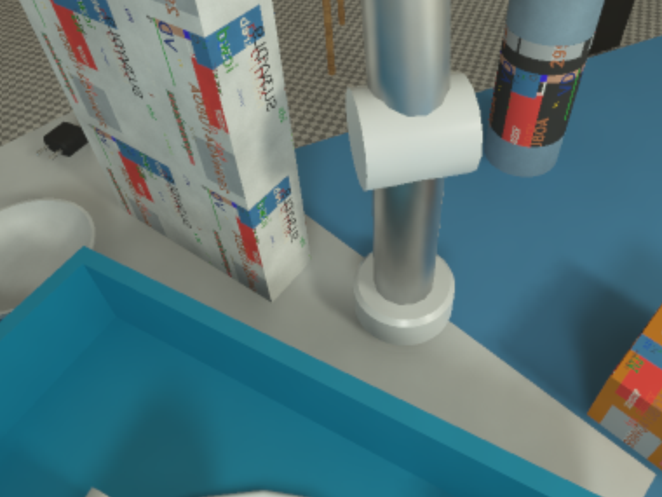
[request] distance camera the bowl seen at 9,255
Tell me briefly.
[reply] Roughly 53.3 cm from the viewpoint.
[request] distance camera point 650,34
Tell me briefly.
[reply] Roughly 217.6 cm from the viewpoint.
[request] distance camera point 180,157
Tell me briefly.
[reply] Roughly 40.6 cm from the viewpoint.
